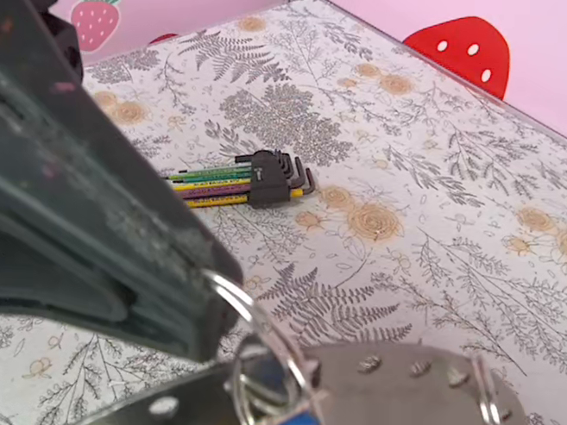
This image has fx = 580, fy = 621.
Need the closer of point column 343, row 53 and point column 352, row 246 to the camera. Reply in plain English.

Comparing how far point column 343, row 53 and point column 352, row 246 are from the camera, the nearer is point column 352, row 246.

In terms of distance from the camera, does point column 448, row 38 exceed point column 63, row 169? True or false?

true

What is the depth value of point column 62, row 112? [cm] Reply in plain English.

The estimated depth of point column 62, row 112 from the camera is 7.6 centimetres.

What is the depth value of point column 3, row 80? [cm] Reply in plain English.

The depth at point column 3, row 80 is 7.4 centimetres.

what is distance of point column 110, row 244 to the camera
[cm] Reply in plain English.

From the viewpoint of this photo, point column 110, row 244 is 7.3 centimetres away.

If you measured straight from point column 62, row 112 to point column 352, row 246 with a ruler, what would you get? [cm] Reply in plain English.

Point column 352, row 246 lies at a distance from point column 62, row 112 of about 42.4 centimetres.

